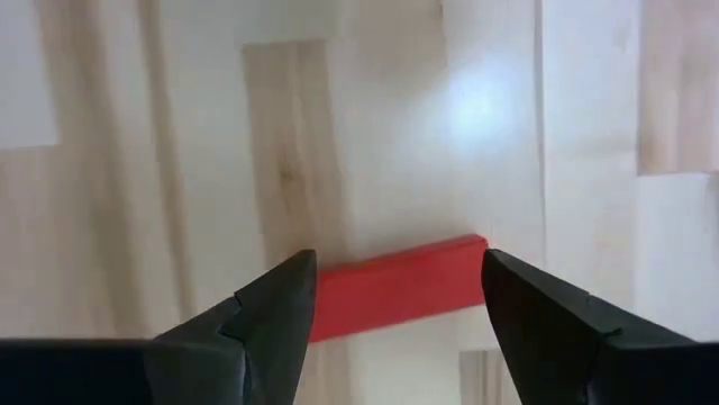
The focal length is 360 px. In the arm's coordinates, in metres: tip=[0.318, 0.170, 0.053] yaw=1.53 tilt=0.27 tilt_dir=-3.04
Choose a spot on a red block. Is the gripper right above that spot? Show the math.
Red block: at (418, 282)
Spot straight below the gripper: (396, 234)
Offset right in the picture ~ 0.009 m
Offset up in the picture ~ -0.018 m
Picture right, in the arm's axes = (cos(yaw), sin(yaw)) = (cos(1.53), sin(1.53)) = (0.041, 0.999)
Picture up, in the arm's axes = (-sin(yaw), cos(yaw)) = (-0.999, 0.041)
Move = offset right * picture right + offset up * picture up = 0.009 * (0.041, 0.999) + (-0.018) * (-0.999, 0.041) = (0.018, 0.008) m
Goal = tip + move = (0.318, 0.170) + (0.018, 0.008) = (0.336, 0.178) m
Length of the move = sqrt(0.018**2 + 0.008**2) = 0.01970 m
Lined up (within 0.02 m)? 0.01970 < 0.02, so yes
